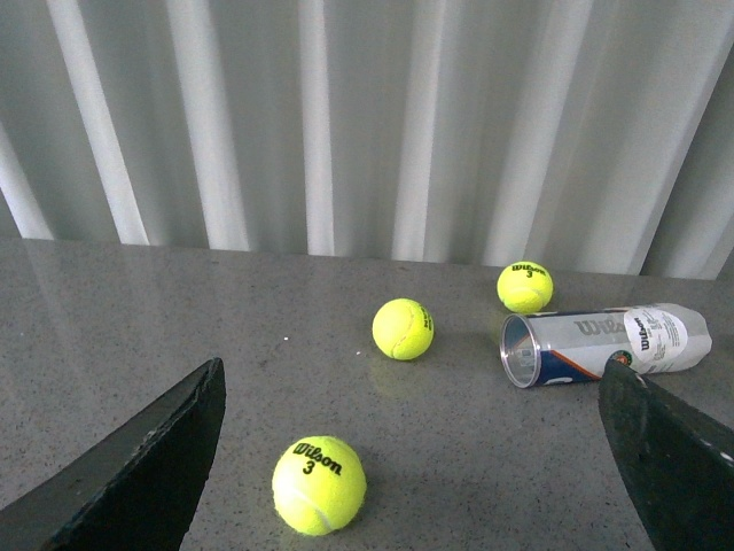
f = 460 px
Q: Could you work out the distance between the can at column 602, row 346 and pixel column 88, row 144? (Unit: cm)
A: approx 69.7 centimetres
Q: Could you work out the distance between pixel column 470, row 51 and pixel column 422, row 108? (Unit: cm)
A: approx 8.5 centimetres
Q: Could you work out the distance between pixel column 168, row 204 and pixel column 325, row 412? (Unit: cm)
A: approx 44.3 centimetres
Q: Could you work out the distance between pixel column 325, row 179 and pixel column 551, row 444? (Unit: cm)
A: approx 42.6 centimetres
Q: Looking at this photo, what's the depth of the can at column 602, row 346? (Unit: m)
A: It's roughly 0.448 metres from the lens.
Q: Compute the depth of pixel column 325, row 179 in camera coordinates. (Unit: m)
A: Somewhere near 0.632 metres.
